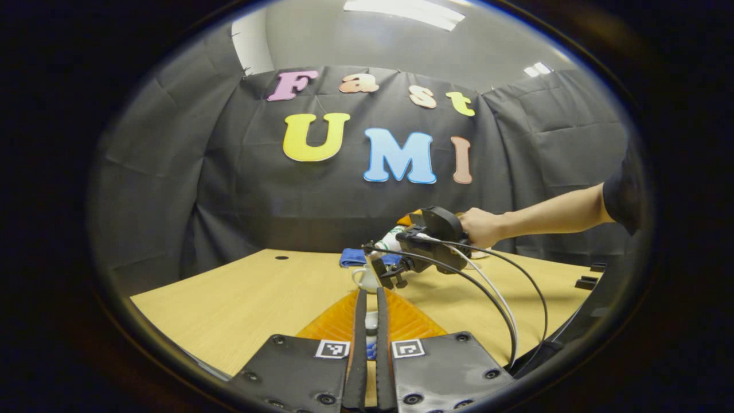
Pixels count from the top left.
Q1. How much distance separates the camera from the spot at pixel (300, 156)? Report lengths in centimeters.
A1. 80.6

Q2. What's the camera's distance to the spot at pixel (432, 92)? Report lengths in centimeters.
A2. 94.3

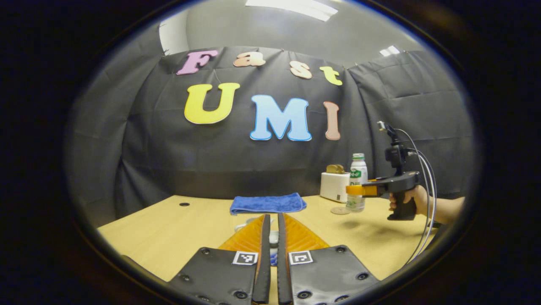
Q3. How much distance separates the camera from the folded blue towel at (267, 203)? Report lengths in centimeters.
A3. 57.8

Q4. What's the camera's distance to the spot at pixel (222, 69)? Report lengths in centimeters.
A4. 73.7

